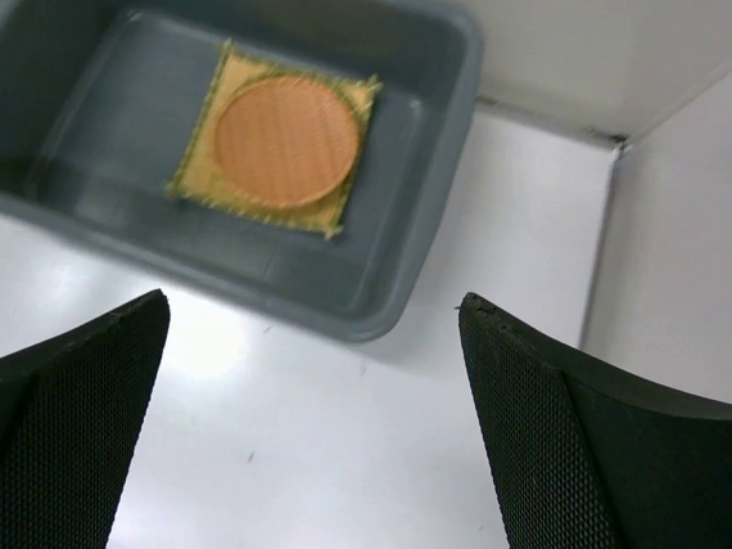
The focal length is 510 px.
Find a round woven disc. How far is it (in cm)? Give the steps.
Pixel: (285, 136)
Endpoints: (215, 142), (357, 142)
Size in the image = 357 − 215 = 142 px
Real size ≈ 17.1 cm
Distance = focal length × real size / size in the image = 510 × 17.1 / 142 = 61.4 cm
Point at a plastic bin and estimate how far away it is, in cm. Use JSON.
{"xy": [57, 124], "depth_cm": 63.2}
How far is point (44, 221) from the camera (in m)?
0.473
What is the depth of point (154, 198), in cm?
62.0
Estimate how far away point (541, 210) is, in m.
0.633
